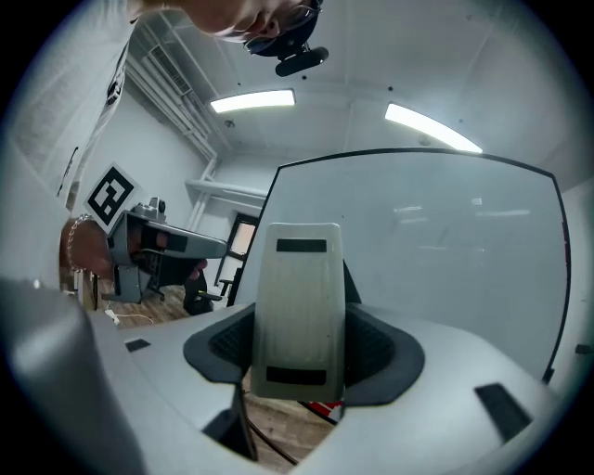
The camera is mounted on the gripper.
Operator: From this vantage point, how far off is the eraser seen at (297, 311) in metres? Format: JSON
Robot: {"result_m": 0.08}
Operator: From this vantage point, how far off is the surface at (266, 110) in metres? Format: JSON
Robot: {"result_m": 1.74}
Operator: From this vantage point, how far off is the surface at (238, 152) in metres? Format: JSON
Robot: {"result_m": 2.73}
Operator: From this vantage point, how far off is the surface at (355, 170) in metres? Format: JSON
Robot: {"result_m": 0.44}
